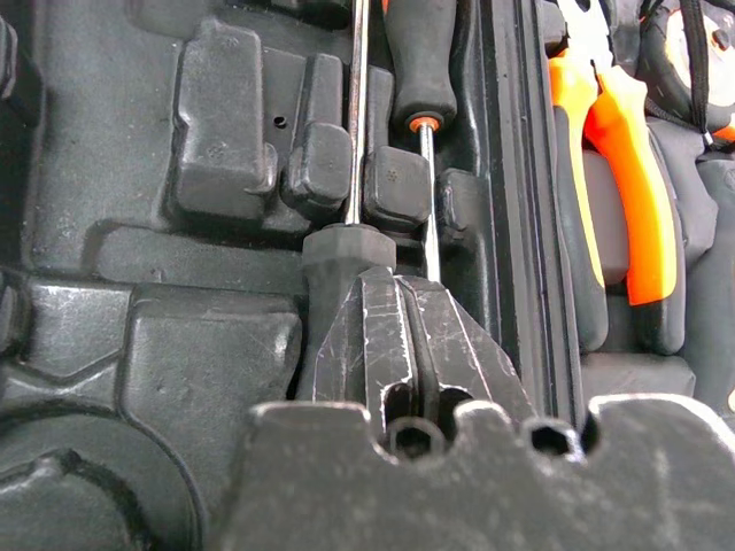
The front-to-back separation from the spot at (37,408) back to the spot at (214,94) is 2.2 centimetres.
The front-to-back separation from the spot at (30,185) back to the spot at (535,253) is 2.7 centimetres.
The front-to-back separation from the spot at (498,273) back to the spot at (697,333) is 2.3 centimetres.
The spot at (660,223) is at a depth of 14.9 centimetres.
